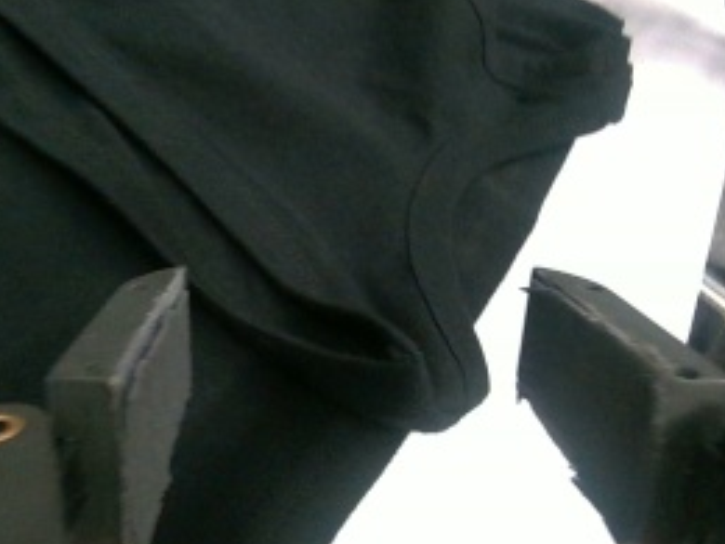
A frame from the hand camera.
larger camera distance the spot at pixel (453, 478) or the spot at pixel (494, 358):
spot at pixel (494, 358)
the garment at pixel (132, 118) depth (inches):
7.2
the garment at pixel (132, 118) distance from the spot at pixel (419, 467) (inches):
5.3
